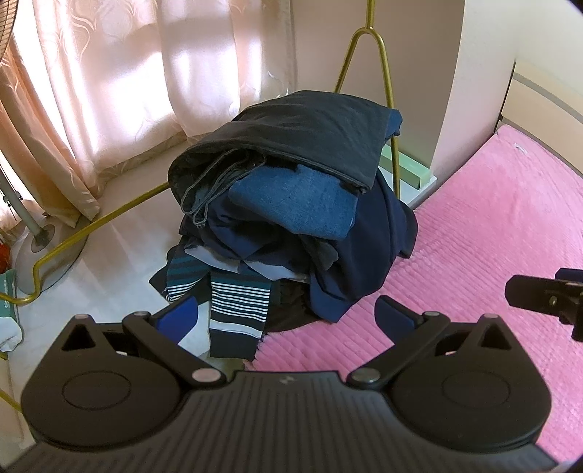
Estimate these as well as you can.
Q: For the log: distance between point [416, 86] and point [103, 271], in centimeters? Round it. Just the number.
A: 99
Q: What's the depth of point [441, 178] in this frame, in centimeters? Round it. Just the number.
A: 87
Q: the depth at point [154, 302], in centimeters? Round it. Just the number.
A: 53
